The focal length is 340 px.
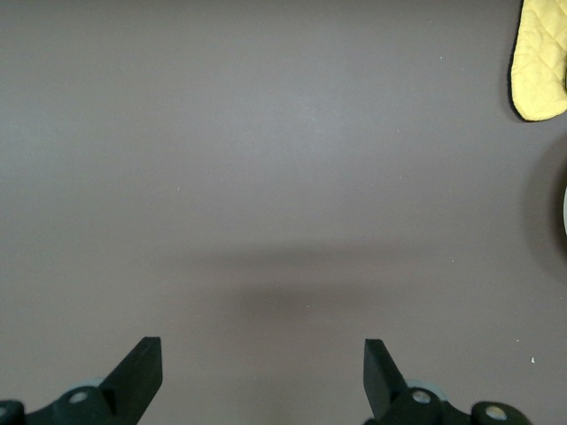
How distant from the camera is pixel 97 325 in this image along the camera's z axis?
1.981 feet

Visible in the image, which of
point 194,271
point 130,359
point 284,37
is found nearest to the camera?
point 130,359

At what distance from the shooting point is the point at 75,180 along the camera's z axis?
0.58 metres

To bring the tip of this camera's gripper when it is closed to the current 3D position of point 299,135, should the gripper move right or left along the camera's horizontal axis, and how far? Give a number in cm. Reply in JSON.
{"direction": "right", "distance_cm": 3.2}

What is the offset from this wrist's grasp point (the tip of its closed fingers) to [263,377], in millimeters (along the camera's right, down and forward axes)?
(-30, 222, 437)

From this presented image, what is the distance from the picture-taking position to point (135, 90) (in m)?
0.55

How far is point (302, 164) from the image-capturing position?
0.56 meters

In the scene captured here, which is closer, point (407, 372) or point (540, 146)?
point (540, 146)

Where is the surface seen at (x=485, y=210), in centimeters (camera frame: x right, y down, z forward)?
(32.4, -1.0, 55.5)

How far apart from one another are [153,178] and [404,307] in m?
0.47

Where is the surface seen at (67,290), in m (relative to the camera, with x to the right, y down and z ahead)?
(-0.385, 0.131, 0.599)

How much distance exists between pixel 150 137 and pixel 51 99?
0.575 ft

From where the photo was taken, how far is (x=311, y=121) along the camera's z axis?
1.801 ft

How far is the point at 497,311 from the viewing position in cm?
57.4

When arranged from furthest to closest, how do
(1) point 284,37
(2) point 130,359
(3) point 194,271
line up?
(3) point 194,271 → (1) point 284,37 → (2) point 130,359

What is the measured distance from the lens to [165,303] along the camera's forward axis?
59.3 centimetres

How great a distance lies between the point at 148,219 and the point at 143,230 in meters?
0.02

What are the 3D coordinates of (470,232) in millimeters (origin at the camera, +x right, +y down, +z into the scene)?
(303, 27, 560)

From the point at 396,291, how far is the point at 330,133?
0.937 ft

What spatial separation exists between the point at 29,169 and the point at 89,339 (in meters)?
0.31

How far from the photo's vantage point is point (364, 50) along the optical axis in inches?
21.00

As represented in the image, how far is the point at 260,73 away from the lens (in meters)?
0.54

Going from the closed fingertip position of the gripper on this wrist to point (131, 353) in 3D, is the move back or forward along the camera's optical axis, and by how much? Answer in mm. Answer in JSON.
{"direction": "back", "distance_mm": 31}

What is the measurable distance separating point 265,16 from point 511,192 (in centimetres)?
48.3

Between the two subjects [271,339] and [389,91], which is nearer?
[389,91]

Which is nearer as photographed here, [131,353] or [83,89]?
[131,353]

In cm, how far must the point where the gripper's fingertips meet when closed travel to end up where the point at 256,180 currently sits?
41.8
